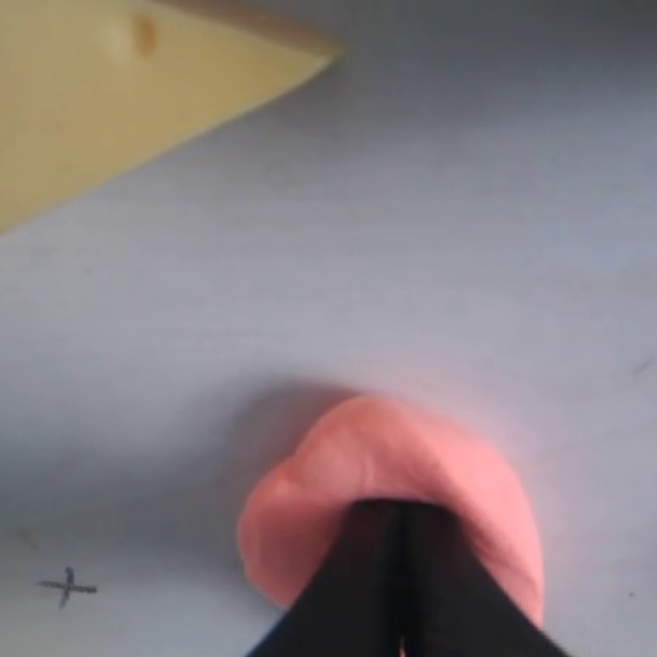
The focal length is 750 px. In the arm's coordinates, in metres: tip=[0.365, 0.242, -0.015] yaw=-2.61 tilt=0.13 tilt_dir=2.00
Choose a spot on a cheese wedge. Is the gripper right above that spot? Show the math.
Cheese wedge: pixel (37, 98)
Where the gripper would land: (403, 506)
Gap right in the image ≈ -0.037 m
Gap up in the image ≈ 0.071 m
Image right, in the arm's axes = (cos(yaw), sin(yaw)) = (cos(-2.61), sin(-2.61)) = (-0.862, -0.507)
Image up, in the arm's axes = (-sin(yaw), cos(yaw)) = (0.507, -0.862)
Move = gap right · image right + gap up · image up = -0.037 · (-0.862, -0.507) + 0.071 · (0.507, -0.862) = (0.068, -0.042) m
Goal = tip + move = (0.365, 0.242) + (0.068, -0.042) = (0.433, 0.200) m
Length of the move = √(0.068² + (-0.042)²) = 0.080 m
Lined up (within 0.02 m)? 0.080 ≥ 0.02, so no
